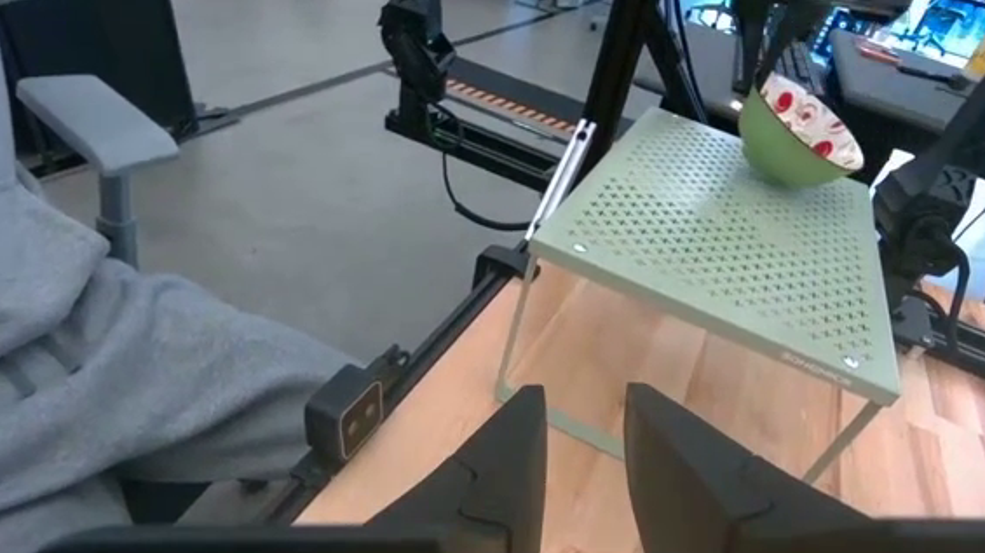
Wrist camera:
Could a parallel gripper set to 130 millimeters close around the bowl? Yes or no? -> yes
At what distance from the camera does the bowl appear? Use mm. Reply in plain English. -> Maybe 455 millimeters.
